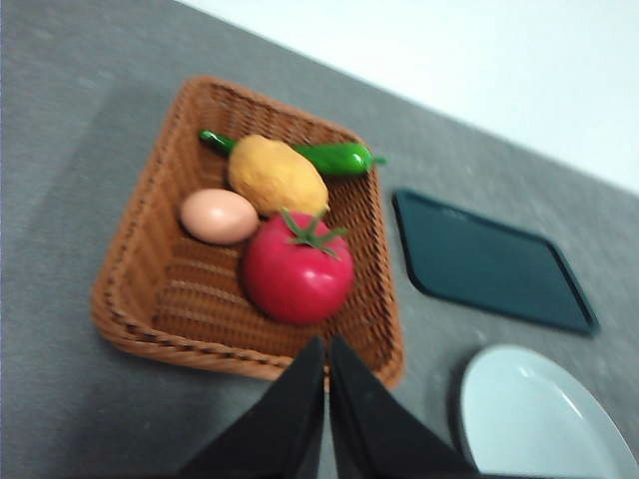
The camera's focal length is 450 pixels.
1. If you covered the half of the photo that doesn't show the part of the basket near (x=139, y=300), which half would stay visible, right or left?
left
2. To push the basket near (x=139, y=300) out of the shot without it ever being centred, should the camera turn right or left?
right
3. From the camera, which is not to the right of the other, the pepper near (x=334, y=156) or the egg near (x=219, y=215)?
the egg
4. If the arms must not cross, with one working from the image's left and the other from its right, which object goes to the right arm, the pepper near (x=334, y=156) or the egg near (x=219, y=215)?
the pepper
